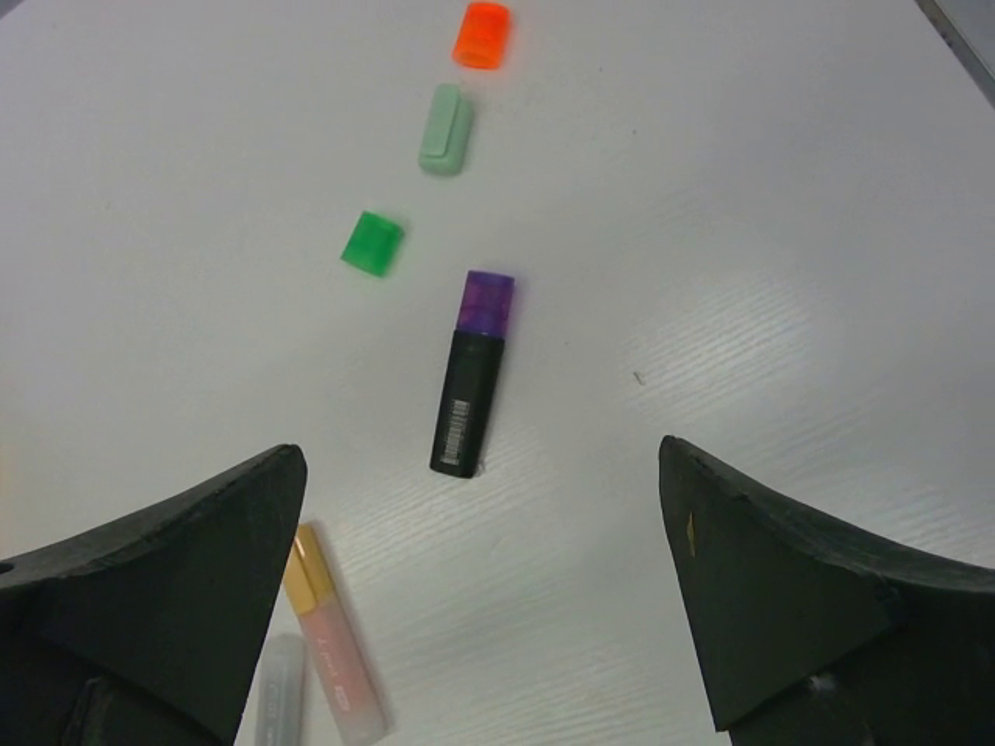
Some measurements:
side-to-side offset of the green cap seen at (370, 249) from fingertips left by 6.4 centimeters
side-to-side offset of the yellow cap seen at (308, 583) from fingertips left by 9.5 centimeters
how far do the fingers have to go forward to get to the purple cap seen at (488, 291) 15.2 centimeters
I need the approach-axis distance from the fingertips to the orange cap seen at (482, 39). 27.5 centimeters
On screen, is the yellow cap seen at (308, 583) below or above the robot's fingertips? below
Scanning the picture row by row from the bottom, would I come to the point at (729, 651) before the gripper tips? yes
